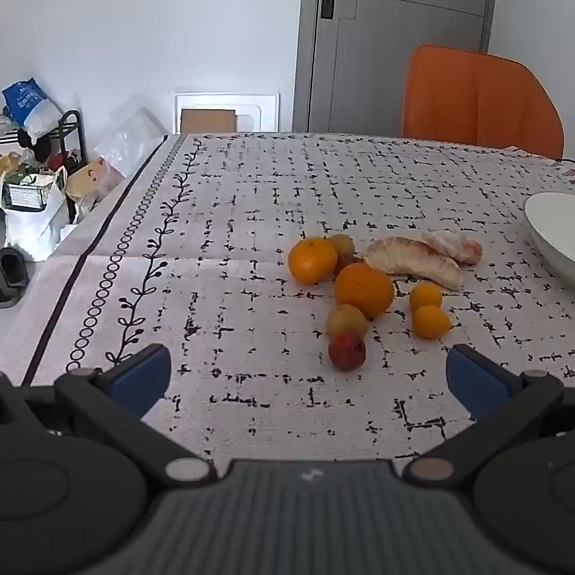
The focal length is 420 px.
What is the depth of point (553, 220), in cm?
42.3
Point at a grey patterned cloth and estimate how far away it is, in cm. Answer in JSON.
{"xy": [179, 261], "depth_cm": 33.5}
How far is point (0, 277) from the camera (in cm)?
135.8
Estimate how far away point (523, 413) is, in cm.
7.1
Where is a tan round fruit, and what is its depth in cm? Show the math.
Location: (344, 318)
Edge pixels: (327, 320), (367, 320)
Span in pixels = 367 - 327 = 40 px
Real span ≈ 2.7 cm
Depth = focal length · real span / span in pixels = 420 · 2.7 / 40 = 28.4 cm
